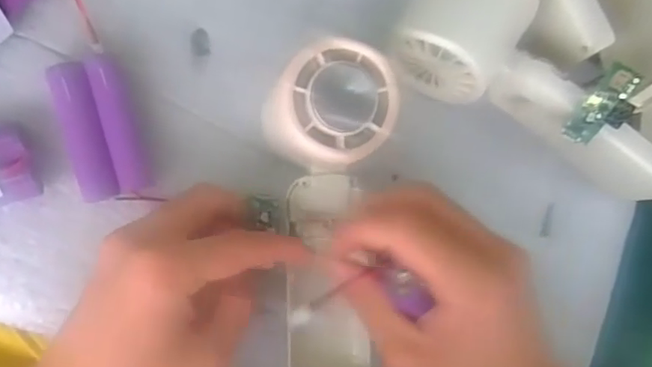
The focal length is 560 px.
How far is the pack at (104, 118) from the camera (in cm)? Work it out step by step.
Opposite edges: (87, 55), (125, 196)
True span ≈ 7.3 cm
Span in pixels = √((125 − 87)² + (196 − 55)²) = 146 px
Depth = focal length × true span ÷ span in pixels = 560 × 7.3 ÷ 146 = 28.0 cm
